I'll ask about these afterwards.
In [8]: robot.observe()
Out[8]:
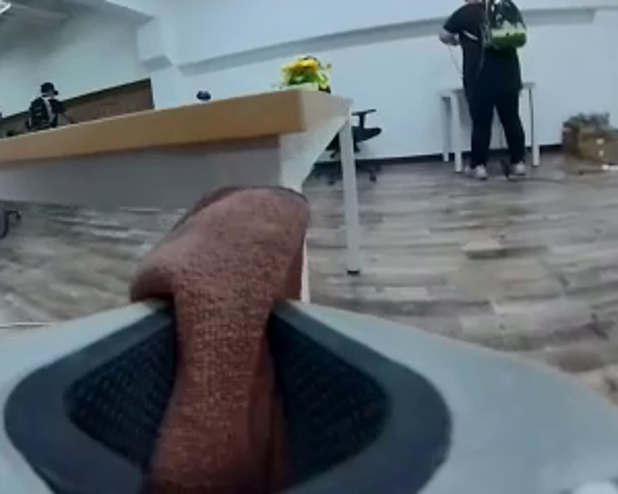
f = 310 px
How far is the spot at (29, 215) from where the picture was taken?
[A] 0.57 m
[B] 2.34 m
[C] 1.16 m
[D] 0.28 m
[B] 2.34 m

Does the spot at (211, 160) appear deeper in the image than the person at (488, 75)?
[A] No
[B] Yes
[A] No

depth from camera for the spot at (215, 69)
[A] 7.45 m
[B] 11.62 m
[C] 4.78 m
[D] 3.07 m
[D] 3.07 m

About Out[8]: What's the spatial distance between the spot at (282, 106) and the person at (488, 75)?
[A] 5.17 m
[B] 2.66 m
[B] 2.66 m

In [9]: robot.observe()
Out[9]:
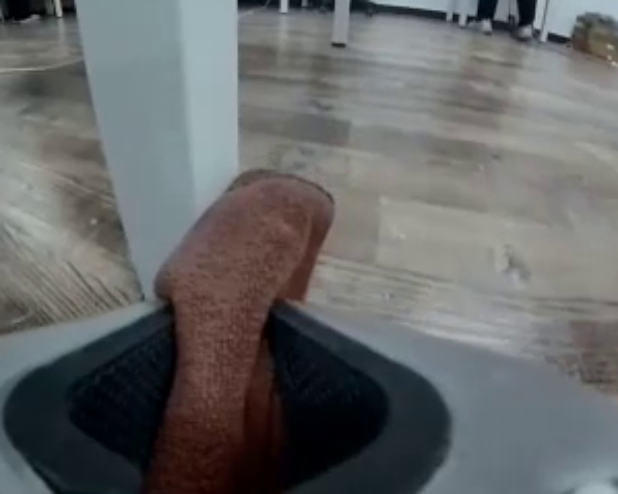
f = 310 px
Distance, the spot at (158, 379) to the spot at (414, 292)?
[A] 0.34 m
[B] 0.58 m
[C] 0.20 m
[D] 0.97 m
[C] 0.20 m

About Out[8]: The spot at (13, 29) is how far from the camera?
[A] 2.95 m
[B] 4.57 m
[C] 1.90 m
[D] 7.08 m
[A] 2.95 m

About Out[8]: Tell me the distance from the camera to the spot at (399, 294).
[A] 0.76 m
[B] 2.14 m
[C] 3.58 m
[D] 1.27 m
[D] 1.27 m

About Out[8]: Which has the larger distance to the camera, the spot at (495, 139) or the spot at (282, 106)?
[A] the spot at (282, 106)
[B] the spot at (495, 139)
[B] the spot at (495, 139)

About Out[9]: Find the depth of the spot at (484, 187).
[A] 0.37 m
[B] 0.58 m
[A] 0.37 m

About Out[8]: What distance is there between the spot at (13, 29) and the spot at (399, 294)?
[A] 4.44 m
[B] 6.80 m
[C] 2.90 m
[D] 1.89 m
[B] 6.80 m

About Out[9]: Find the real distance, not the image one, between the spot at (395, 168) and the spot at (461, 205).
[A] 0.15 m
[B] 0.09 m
[B] 0.09 m

